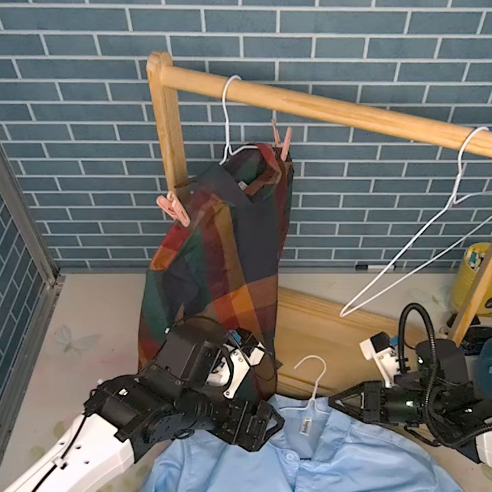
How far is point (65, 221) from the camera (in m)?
1.156
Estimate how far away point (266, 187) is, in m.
0.789
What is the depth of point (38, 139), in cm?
99.5
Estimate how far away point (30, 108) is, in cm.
95.3
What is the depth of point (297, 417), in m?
0.864
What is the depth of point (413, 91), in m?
0.923
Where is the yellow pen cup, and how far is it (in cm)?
(476, 259), 108.3 cm
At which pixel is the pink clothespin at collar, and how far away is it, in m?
(285, 144), 0.880 m
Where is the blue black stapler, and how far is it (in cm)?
(472, 344), 106.7 cm
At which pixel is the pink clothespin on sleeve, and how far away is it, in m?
(171, 207), 0.664 m
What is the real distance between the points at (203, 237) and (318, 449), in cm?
37.2
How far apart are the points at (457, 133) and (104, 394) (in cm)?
51.0
